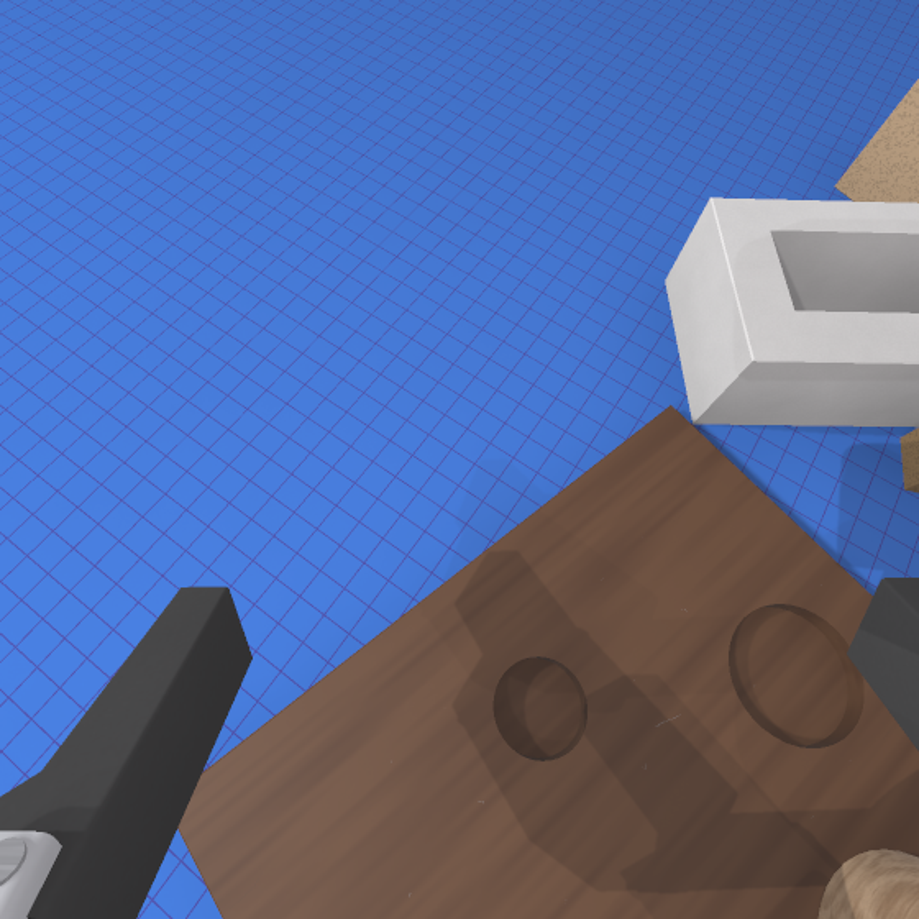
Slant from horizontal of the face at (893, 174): 90°
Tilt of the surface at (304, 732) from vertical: 90°
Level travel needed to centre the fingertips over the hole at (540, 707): 1.9 centimeters
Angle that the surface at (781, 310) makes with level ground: 0°
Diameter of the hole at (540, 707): 2.7 centimeters
